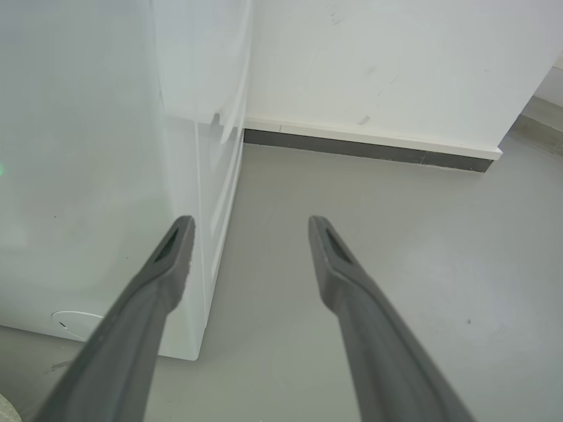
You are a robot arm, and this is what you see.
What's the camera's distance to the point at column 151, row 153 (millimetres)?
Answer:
Roughly 145 mm
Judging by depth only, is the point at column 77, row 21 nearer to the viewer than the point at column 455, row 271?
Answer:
Yep
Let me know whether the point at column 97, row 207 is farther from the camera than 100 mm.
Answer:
Yep
